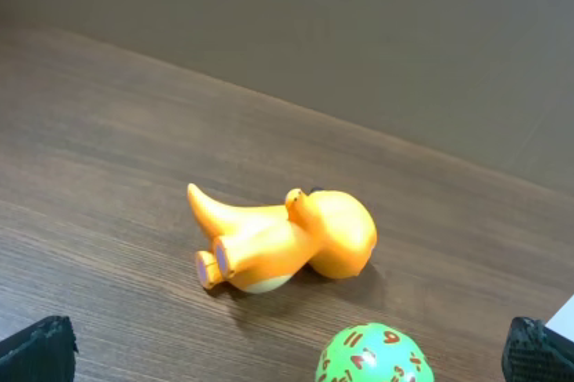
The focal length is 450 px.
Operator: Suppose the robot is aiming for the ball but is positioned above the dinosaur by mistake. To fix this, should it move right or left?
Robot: Right
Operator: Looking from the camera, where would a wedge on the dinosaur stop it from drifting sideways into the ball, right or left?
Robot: Right
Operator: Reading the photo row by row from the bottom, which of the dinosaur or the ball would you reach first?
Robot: The ball
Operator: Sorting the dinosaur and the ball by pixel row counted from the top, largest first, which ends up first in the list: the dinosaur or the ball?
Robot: The ball
